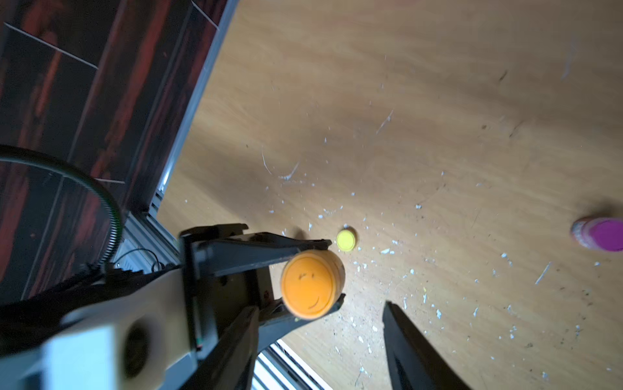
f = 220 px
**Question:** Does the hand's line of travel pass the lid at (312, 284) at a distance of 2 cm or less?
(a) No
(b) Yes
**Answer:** b

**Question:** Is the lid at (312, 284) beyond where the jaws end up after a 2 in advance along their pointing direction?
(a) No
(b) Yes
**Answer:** a

